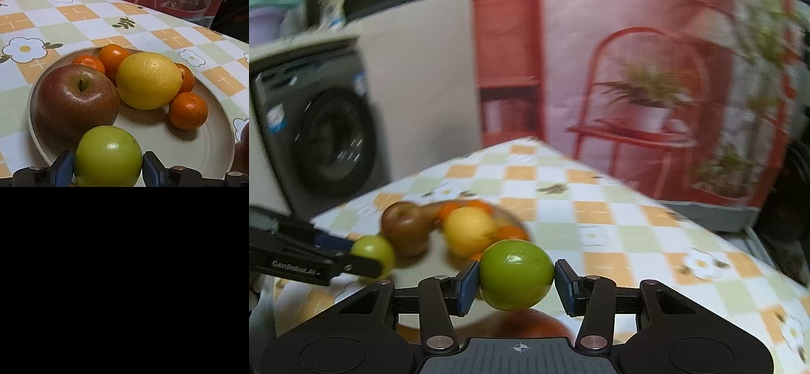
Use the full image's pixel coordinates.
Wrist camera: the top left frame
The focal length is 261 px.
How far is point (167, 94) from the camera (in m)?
0.218
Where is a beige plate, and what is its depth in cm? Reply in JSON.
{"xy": [209, 156], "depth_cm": 21.0}
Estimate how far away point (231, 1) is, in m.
1.202
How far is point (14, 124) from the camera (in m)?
0.208
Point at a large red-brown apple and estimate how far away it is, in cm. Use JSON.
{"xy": [77, 98], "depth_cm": 17.2}
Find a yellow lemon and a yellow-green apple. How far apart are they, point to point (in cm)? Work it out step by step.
Yellow lemon: at (148, 81), depth ~ 21.3 cm
Yellow-green apple: at (108, 161), depth ~ 12.7 cm
Difference across the image ~ 5.5 cm
Depth difference = 21.3 - 12.7 = 8.6 cm
Straight-line distance = sqrt(difference across the image**2 + depth difference**2) = sqrt(5.5**2 + 8.6**2) = 10.2 cm
